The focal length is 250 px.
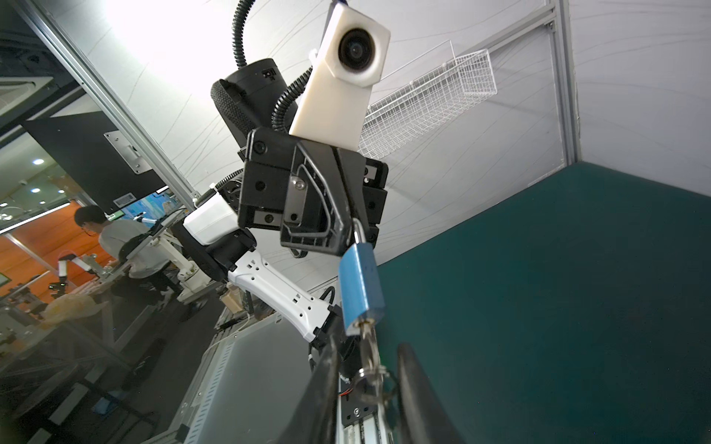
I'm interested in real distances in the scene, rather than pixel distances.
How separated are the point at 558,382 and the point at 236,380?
28.63 inches

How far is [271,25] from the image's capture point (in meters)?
0.546

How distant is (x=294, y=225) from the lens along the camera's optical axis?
0.524ft

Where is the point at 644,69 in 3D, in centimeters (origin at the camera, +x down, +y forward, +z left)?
(-27.3, 50.2, -55.6)

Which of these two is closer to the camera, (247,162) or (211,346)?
(247,162)

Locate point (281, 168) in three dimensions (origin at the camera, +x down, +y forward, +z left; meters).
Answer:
(-0.027, 0.158, 0.055)

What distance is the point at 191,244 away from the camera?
16.26 inches

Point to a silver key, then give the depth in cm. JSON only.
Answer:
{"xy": [367, 343], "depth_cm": 8.6}

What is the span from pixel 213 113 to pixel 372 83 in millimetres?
604

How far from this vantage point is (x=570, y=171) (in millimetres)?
728

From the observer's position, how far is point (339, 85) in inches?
6.22

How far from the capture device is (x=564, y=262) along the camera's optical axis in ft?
1.695

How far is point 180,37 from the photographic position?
0.535 m

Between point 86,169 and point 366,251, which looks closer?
point 366,251

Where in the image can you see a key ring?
[372, 372]

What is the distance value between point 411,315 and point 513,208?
409 mm

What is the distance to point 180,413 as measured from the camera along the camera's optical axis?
2.192 ft

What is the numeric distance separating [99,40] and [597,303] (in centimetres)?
107.4

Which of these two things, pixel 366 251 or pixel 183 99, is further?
pixel 183 99
